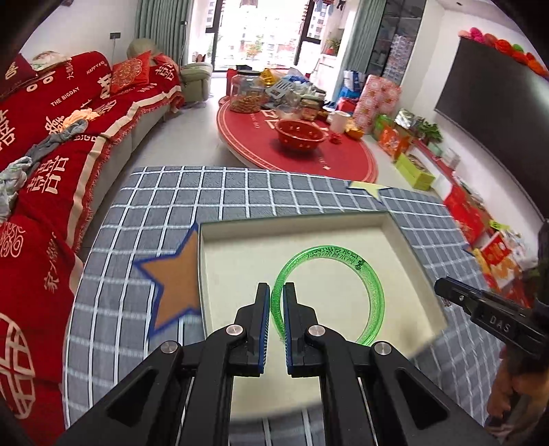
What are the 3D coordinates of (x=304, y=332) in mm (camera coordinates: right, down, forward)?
(11, 39, 78)

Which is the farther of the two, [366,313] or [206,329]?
[366,313]

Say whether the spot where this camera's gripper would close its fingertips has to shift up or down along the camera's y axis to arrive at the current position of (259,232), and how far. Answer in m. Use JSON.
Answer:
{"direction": "up", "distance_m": 0.038}

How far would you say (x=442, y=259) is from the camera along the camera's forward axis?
31.9 centimetres

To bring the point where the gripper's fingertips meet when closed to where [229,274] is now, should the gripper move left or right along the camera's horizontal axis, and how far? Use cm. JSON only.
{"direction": "left", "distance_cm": 5.4}

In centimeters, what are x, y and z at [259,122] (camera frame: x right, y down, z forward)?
(-7.4, -48.3, 81.9)

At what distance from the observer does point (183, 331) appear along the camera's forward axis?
0.187 metres

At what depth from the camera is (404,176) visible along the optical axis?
5.498 ft

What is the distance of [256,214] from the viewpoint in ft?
1.009

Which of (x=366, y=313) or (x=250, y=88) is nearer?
(x=366, y=313)

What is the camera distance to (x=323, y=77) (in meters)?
3.119

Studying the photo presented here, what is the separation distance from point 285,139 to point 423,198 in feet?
1.468

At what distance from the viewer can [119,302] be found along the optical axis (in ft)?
0.612

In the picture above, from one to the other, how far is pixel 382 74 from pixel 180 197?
10.088 ft

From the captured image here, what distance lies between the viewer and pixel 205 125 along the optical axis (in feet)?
5.505

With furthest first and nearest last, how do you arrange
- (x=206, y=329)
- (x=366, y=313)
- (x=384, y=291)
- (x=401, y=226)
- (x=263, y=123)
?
(x=263, y=123), (x=401, y=226), (x=384, y=291), (x=366, y=313), (x=206, y=329)

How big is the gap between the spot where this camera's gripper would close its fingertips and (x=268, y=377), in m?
0.111

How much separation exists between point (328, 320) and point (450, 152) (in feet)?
7.228

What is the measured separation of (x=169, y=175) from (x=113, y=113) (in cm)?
103.2

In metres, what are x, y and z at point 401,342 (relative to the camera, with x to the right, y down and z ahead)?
(0.158, 0.136, 0.209)

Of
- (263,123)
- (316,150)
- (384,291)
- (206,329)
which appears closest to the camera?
(206,329)

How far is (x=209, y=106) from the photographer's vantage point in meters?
2.035

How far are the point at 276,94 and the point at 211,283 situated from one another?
108.4 centimetres

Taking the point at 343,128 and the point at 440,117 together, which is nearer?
the point at 343,128

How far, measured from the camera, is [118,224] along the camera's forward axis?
251 mm

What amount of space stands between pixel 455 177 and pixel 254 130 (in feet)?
5.819

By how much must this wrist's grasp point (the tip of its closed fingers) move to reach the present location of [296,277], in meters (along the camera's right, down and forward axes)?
(0.023, 0.016, 0.116)
